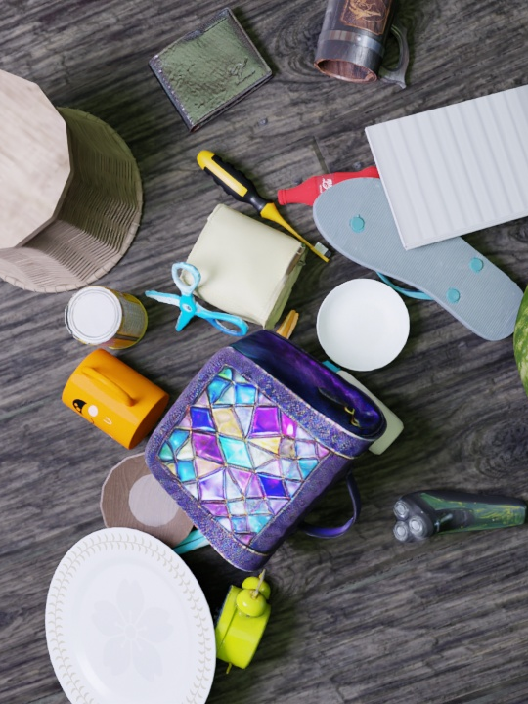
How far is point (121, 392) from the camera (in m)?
0.978
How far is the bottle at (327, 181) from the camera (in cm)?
102.9
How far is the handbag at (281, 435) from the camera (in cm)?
95.8
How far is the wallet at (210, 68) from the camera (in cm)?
105.7
